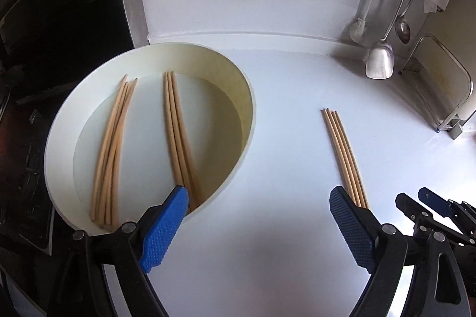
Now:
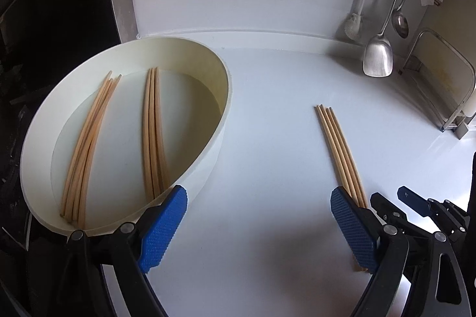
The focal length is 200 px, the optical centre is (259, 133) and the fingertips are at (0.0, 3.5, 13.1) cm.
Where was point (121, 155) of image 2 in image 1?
[148, 159]
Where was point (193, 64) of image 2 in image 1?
[210, 70]
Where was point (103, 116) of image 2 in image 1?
[124, 120]
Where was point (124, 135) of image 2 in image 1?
[148, 138]
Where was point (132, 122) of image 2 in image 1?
[155, 125]
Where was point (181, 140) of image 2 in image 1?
[206, 143]
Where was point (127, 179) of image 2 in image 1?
[158, 182]
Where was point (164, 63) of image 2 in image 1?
[180, 67]
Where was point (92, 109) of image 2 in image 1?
[112, 112]
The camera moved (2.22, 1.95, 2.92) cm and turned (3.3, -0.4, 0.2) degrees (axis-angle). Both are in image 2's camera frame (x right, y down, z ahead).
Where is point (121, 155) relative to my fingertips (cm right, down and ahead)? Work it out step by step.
Same point in image 1: (148, 159)
Lens distortion: too large to triangulate
Depth by eye ≈ 18.6 cm
Right of the camera ≈ -15.6 cm
Down from the camera ≈ 2.5 cm
From the fingertips = (right, down, depth) - fingertips = (-15.6, 2.5, 18.6) - (0.0, 3.5, 13.1) = (-15.6, -1.0, 5.5) cm
Would the fingertips close on that exact spot? no
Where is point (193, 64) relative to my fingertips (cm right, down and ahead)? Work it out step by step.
Same point in image 1: (210, 70)
Lens distortion: too large to triangulate
Depth by eye ≈ 26.6 cm
Right of the camera ≈ -9.5 cm
Down from the camera ≈ -10.0 cm
From the fingertips = (right, down, depth) - fingertips = (-9.5, -10.0, 26.6) - (0.0, 3.5, 13.1) = (-9.5, -13.5, 13.5) cm
Would the fingertips close on that exact spot? no
